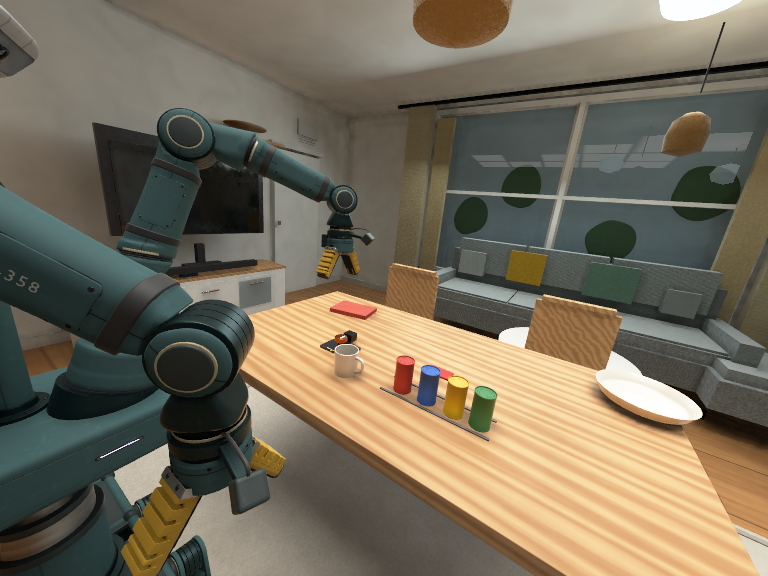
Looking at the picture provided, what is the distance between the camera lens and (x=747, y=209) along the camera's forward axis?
7.869 ft

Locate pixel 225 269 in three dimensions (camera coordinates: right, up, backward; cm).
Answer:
(-165.1, 19.3, -299.8)

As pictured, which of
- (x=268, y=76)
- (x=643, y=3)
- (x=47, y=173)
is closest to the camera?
(x=643, y=3)

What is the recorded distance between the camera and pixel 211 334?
0.226m

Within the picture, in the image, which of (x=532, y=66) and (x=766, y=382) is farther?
(x=532, y=66)

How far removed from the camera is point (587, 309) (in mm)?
1613

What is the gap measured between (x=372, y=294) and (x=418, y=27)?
384.3cm

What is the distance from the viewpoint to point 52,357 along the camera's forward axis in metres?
2.227

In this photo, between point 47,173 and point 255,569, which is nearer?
point 255,569

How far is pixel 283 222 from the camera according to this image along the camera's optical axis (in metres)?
3.969

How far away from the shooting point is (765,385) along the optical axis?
6.110ft

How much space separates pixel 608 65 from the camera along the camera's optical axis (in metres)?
2.473

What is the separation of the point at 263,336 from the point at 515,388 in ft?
3.376

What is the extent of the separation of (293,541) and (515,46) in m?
3.506

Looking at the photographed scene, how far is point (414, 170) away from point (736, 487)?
12.782 ft

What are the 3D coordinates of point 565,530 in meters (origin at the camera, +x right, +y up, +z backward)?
(0.361, -0.482, -0.572)

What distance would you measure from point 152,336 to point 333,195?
553 mm

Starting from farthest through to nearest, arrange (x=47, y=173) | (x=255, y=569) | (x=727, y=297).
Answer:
(x=727, y=297) > (x=47, y=173) > (x=255, y=569)

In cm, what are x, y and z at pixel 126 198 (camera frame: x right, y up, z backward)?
(-197.2, 68.5, -220.3)

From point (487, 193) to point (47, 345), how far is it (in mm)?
4579

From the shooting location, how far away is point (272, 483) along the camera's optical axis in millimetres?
1390

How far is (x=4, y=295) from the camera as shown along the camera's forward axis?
0.196 m

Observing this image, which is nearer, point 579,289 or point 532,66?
point 532,66
